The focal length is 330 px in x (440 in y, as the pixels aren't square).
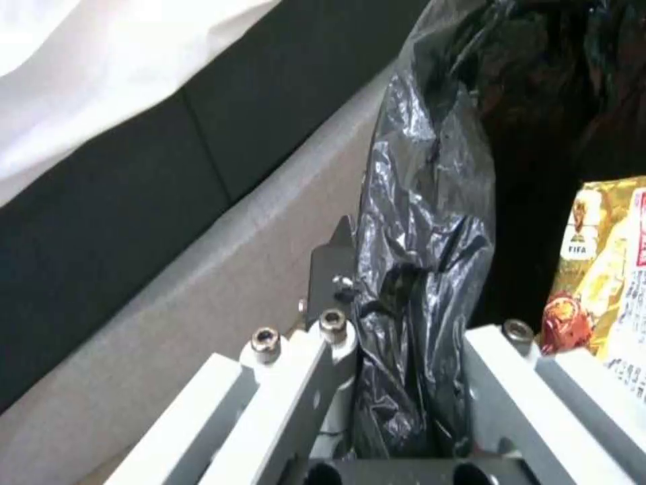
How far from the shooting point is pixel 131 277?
305 millimetres

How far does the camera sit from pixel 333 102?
366mm

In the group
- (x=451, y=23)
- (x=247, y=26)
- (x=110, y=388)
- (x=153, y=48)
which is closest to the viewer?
(x=451, y=23)

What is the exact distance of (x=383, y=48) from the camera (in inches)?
15.06

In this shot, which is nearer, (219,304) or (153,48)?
(153,48)

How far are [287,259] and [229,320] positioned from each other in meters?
0.080

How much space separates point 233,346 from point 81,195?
7.45 inches

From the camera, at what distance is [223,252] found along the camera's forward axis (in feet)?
1.048

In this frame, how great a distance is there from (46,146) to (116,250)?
9.0 cm

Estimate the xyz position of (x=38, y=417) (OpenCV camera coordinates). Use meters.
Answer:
(-0.273, 0.125, 0.311)

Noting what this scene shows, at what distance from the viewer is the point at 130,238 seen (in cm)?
29.3

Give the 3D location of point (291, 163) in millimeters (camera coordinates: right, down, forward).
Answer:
(-32, -64, 345)

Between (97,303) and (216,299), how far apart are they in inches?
4.14

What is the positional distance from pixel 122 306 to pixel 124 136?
0.420 feet

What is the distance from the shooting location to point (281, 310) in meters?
0.385

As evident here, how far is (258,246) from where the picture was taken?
0.334 meters

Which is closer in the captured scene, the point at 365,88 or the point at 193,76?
the point at 193,76

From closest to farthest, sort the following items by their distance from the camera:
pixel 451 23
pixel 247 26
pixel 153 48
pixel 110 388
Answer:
pixel 451 23 → pixel 153 48 → pixel 247 26 → pixel 110 388

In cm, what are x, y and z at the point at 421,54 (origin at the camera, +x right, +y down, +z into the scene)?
(3.7, -5.3, 12.2)

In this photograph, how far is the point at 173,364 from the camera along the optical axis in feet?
1.173

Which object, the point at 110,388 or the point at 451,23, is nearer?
the point at 451,23

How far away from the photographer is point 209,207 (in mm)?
325

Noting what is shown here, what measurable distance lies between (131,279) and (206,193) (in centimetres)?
9.2
